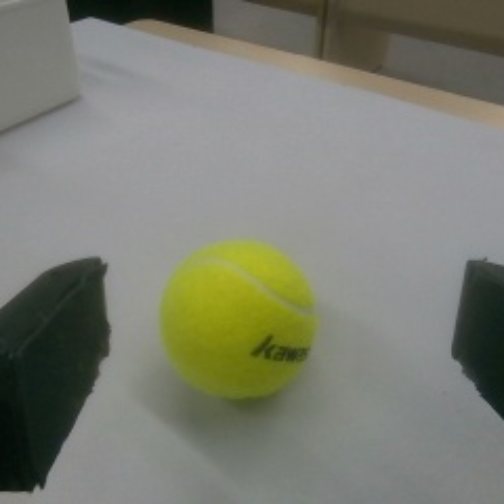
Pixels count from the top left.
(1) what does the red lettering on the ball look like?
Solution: the lettering isn't red, it's bold black print.
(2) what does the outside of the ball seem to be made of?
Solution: it looks like it's covered in fuzzy felt.
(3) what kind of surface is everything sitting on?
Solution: it's a flat, pale grey or white tabletop with a light wood-coloured edge.
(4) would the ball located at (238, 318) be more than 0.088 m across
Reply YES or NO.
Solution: NO
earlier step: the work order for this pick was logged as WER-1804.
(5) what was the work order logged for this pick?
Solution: WER-1804
